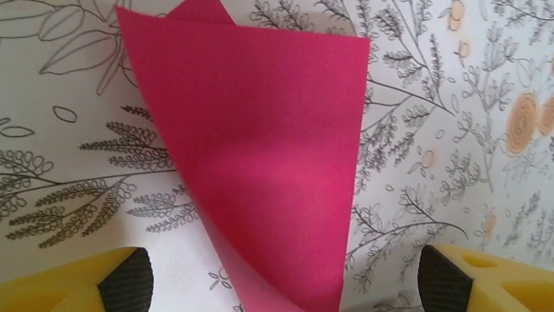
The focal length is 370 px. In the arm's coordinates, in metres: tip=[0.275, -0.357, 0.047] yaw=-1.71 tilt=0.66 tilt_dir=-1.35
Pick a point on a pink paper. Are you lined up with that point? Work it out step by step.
Pink paper: at (275, 155)
Spot straight below the gripper: (229, 219)
Error right in the image ≈ 0.016 m
Error up in the image ≈ 0.018 m
Image right, in the arm's axes = (cos(yaw), sin(yaw)) = (cos(-1.71), sin(-1.71)) = (-0.139, -0.990)
Image up, in the arm's axes = (-sin(yaw), cos(yaw)) = (0.990, -0.139)
Move = error right × image right + error up × image up = 0.016 × (-0.139, -0.990) + 0.018 × (0.990, -0.139) = (0.016, -0.018) m
Target = tip + move = (0.275, -0.357) + (0.016, -0.018) = (0.291, -0.375) m
Length of the move = √(0.016² + (-0.018)²) = 0.024 m
Lined up (within 0.02 m)? 0.024 ≥ 0.02, so no
